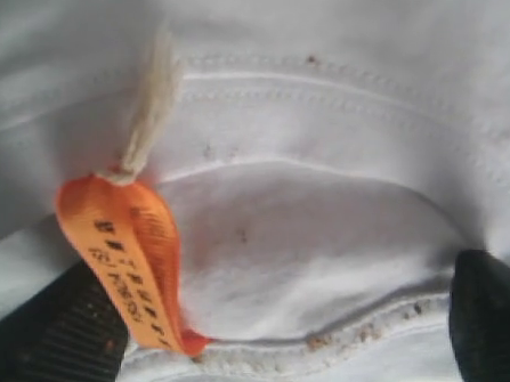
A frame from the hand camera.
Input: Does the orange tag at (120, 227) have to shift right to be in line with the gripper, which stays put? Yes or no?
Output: yes
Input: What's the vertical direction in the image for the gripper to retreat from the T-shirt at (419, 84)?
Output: down
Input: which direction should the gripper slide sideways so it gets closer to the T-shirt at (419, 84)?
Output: right
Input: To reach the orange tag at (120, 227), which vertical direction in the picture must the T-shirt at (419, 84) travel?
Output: down
